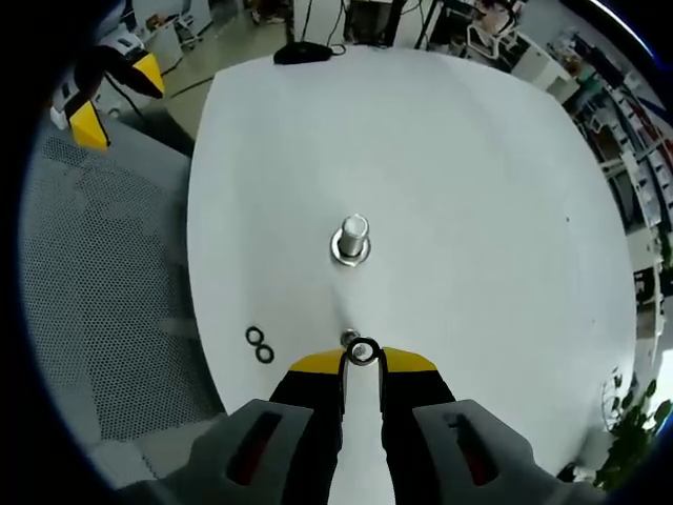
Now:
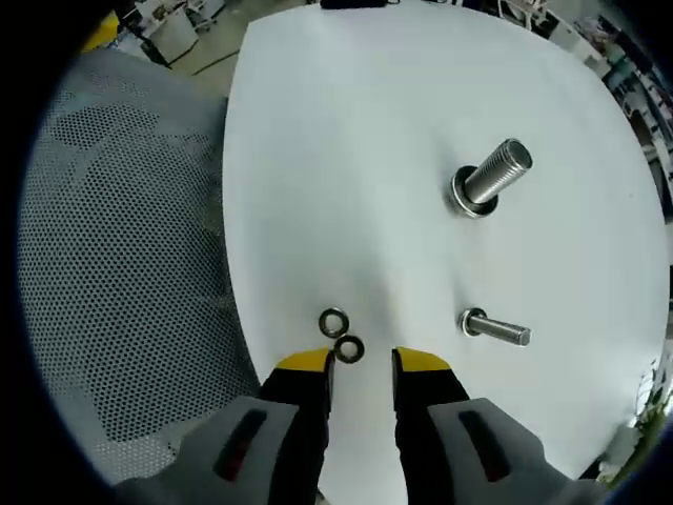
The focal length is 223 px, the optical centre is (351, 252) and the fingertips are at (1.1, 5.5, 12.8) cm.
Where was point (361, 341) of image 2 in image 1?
[272, 349]
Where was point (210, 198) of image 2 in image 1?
[178, 236]
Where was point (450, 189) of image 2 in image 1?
[331, 246]
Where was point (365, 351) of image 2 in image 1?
[276, 357]
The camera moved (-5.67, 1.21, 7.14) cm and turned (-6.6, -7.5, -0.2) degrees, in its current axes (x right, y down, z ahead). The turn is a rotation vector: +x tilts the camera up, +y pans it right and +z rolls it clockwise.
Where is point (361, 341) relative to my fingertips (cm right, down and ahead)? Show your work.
Same point in image 1: (272, 349)
Lens distortion: too large to triangulate
Estimated depth ≈ 13.7 cm
Right of the camera ≈ 0.6 cm
Down from the camera ≈ 5.8 cm
Offset = (right, down, depth) - fingertips = (0.6, 5.8, 13.7) - (1.1, 5.5, 12.8) = (-0.5, 0.3, 0.9) cm
Would the fingertips close on that exact spot? maybe
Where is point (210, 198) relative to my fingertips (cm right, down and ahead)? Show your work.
Same point in image 1: (178, 236)
Lens distortion: too large to triangulate
Estimated depth ≈ 16.1 cm
Right of the camera ≈ -12.2 cm
Down from the camera ≈ -4.7 cm
Offset = (right, down, depth) - fingertips = (-12.2, -4.7, 16.1) - (1.1, 5.5, 12.8) = (-13.3, -10.2, 3.3) cm
Would the fingertips close on that exact spot? no
